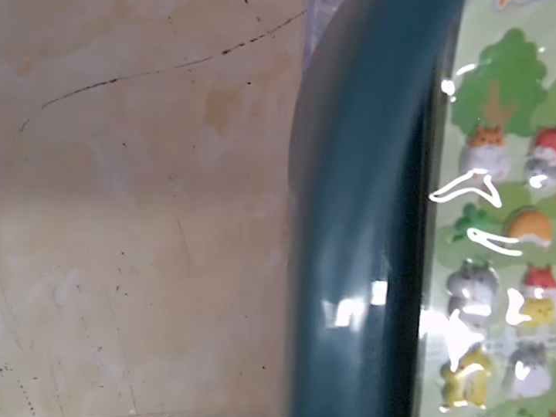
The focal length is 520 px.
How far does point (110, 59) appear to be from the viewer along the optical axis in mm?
209

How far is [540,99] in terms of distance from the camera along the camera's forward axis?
0.298 ft

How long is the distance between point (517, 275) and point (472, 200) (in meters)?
0.018

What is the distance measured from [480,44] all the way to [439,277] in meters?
0.039

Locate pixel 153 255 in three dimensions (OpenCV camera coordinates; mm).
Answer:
(-49, 18, 208)

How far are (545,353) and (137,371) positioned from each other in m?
0.151

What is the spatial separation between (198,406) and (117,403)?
3.1 centimetres

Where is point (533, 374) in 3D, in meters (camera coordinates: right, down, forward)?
(0.053, 0.032, 0.105)

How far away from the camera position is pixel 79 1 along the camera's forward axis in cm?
20.8

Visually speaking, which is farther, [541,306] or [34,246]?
[34,246]

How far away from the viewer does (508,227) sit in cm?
9.7

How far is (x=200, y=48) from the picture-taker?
220mm

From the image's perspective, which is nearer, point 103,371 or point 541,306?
point 541,306

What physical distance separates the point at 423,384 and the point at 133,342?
134 mm

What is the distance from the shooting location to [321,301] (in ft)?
0.199

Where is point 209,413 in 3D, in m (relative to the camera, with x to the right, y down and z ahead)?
(-0.027, 0.078, 0.208)

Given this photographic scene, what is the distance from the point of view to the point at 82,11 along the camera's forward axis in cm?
20.8

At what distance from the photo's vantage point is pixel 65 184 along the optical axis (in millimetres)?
201

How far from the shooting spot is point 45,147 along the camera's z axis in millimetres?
200

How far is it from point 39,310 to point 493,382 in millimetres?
161
